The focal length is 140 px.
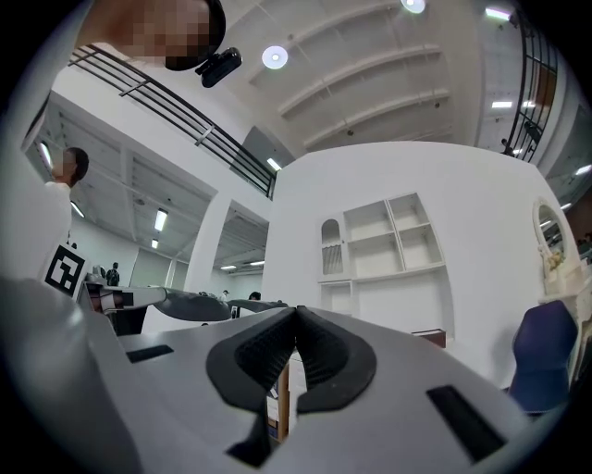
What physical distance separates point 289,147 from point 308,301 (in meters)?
4.193

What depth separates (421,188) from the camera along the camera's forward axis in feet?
3.584

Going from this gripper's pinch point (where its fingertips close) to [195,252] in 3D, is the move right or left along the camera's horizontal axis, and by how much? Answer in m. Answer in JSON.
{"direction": "left", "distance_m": 1.116}

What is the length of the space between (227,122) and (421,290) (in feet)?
13.104

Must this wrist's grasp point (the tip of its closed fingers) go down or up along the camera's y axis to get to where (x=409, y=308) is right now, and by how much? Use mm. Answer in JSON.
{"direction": "down", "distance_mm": 501}

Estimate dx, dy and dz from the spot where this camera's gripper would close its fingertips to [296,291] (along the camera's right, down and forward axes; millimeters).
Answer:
(-1, 546, 1403)

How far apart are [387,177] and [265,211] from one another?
1852 millimetres

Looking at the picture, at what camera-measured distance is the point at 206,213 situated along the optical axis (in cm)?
161.9

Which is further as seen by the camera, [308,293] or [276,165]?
[276,165]

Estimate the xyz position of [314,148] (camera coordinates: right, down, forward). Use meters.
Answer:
(0.646, -3.414, 4.808)

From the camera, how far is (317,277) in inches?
45.71

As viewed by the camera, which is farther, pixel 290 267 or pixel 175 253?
pixel 175 253

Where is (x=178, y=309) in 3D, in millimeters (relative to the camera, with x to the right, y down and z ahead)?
(-544, 329, 482)

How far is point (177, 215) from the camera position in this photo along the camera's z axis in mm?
2600

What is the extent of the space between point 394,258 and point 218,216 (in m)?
1.947

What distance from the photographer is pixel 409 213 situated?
110.0 cm

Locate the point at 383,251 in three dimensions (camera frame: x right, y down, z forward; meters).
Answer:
(0.778, 0.123, 1.144)

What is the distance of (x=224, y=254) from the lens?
4786 millimetres

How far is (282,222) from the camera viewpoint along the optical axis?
83.00 inches

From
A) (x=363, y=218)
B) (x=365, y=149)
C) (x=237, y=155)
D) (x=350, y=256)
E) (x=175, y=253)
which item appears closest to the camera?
(x=350, y=256)

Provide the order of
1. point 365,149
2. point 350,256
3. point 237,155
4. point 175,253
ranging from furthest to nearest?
1. point 175,253
2. point 237,155
3. point 365,149
4. point 350,256

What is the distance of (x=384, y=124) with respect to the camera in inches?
143.23

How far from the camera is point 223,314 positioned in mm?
697

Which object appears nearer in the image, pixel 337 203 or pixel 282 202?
pixel 337 203

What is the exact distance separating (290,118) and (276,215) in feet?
13.338

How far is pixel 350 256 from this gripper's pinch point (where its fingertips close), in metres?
1.092

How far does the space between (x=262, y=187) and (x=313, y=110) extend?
3596mm
